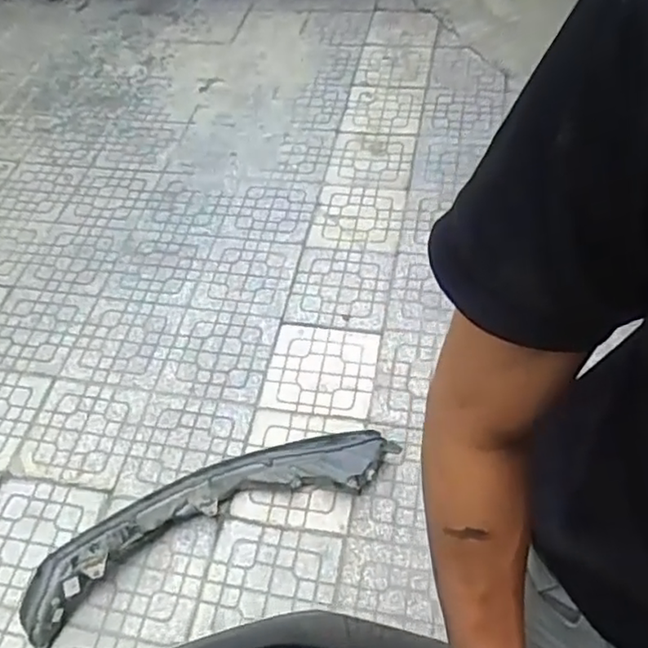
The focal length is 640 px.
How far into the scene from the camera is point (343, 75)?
2.484 metres

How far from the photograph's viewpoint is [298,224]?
2.009 m

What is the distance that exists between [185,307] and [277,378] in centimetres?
37.2

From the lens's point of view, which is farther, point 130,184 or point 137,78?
point 137,78

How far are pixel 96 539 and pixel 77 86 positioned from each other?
77.05 inches

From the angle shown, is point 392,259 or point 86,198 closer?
point 392,259

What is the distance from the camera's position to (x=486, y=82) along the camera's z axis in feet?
7.541

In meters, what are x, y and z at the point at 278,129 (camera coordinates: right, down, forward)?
(-0.165, -0.709, 2.308)

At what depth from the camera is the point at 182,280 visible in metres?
1.918

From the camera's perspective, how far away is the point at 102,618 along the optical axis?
135.7 centimetres

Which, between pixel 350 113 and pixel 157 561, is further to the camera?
pixel 350 113

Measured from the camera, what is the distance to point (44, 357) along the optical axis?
69.83 inches

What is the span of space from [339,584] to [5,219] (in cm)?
162.3

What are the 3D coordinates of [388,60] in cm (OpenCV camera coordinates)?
(24.9, -102.8, 248.4)

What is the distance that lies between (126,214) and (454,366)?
1.898m

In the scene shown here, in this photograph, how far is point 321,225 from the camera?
2003mm

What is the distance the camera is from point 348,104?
2.360m

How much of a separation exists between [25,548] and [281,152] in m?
1.462

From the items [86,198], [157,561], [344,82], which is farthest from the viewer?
[344,82]

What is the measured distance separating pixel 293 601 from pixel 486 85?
1.840 meters

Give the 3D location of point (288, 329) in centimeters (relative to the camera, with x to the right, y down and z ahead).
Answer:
(-10.0, 1.5, 178.6)

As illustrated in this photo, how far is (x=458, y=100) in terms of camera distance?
7.453ft

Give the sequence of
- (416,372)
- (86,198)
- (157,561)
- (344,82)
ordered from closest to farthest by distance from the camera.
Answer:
(157,561), (416,372), (86,198), (344,82)
